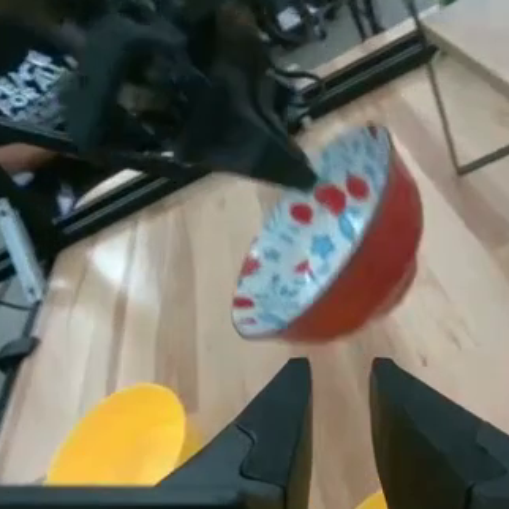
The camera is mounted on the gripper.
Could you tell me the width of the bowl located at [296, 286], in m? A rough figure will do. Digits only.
0.10
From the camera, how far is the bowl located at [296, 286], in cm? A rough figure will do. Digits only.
28
